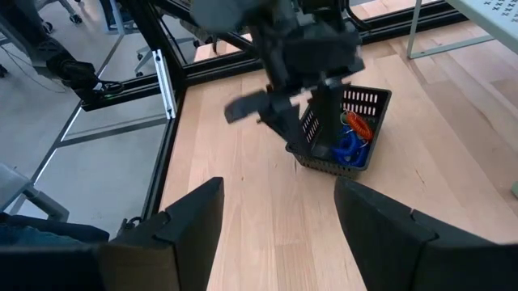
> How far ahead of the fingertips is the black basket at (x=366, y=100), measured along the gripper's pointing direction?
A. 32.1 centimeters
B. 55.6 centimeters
A. 32.1 centimeters
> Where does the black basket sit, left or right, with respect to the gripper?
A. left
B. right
B. right
